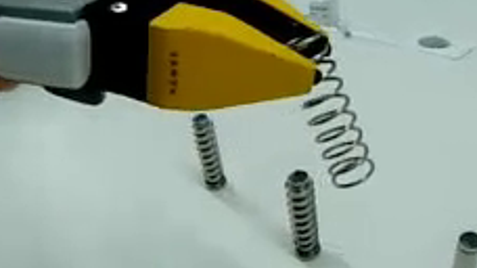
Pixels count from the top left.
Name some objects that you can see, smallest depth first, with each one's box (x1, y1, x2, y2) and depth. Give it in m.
metal cylinder: [287, 170, 320, 260]; 0.228 m
metal cylinder: [192, 113, 226, 191]; 0.313 m

